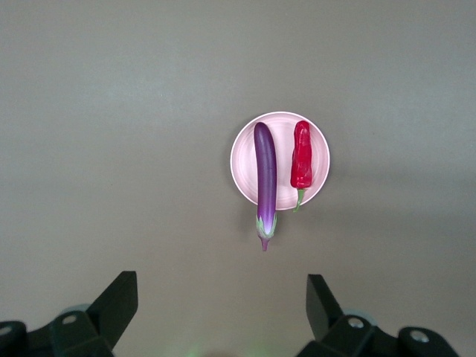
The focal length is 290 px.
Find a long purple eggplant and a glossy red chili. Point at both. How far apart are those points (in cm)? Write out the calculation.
Long purple eggplant: at (265, 149), depth ~ 55.3 cm
Glossy red chili: at (301, 169), depth ~ 55.3 cm
Offset across the image ~ 8.0 cm
Depth offset = 55.3 - 55.3 = 0.0 cm
Distance = sqrt(offset across the image**2 + depth offset**2) = sqrt(8.0**2 + 0.0**2) = 8.0 cm
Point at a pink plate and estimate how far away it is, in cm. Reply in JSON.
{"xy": [280, 122], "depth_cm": 58.0}
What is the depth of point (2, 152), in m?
0.626
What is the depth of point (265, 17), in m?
0.553
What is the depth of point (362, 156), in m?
0.593
